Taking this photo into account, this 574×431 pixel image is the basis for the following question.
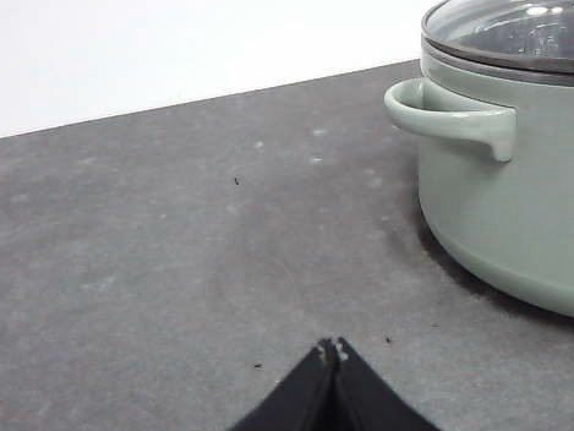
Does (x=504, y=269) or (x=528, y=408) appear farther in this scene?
(x=504, y=269)

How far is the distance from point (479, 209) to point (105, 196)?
37.5 cm

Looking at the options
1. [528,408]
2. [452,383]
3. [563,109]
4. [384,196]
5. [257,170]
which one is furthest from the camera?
[257,170]

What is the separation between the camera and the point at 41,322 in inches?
14.86

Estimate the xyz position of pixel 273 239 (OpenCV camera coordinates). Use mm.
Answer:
(-10, 18, 420)

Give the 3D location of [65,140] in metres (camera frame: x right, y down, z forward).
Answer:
(-0.271, -0.092, 0.718)

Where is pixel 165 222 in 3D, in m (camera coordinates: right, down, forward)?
(-0.101, 0.006, 0.474)

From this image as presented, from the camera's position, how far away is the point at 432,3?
0.77 metres

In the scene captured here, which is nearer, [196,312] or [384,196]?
[196,312]

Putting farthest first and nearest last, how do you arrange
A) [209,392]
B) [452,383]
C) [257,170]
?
[257,170] → [209,392] → [452,383]

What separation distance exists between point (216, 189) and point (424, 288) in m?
0.24

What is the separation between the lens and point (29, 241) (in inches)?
19.03

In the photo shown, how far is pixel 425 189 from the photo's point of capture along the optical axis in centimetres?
34.0

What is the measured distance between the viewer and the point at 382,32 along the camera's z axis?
78.0cm

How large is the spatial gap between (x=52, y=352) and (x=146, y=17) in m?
0.51

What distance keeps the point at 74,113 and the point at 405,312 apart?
1.972 ft

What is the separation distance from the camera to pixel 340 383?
0.337ft

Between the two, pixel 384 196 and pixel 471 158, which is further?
pixel 384 196

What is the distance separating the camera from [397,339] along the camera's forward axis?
302 mm

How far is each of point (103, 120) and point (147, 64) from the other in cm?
9.5

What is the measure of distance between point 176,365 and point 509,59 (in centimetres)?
23.4

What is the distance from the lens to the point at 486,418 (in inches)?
9.73

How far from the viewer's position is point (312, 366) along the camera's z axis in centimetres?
11.1
